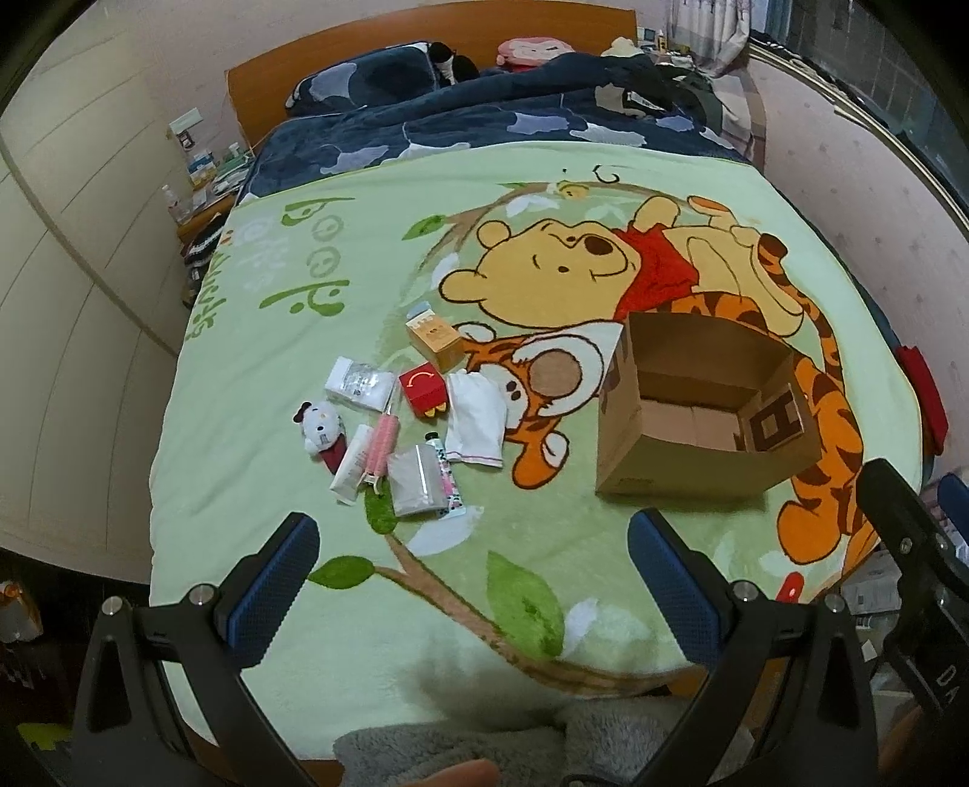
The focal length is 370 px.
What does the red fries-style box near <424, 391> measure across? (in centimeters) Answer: 5.4 cm.
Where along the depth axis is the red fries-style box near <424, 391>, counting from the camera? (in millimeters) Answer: 476 mm.
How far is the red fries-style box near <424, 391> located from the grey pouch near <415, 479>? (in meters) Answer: 0.114 m.
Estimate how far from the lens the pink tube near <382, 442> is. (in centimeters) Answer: 47.4 cm.
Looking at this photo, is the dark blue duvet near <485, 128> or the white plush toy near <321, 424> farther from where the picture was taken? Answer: The dark blue duvet.
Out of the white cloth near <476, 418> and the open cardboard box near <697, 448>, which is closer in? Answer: The open cardboard box.
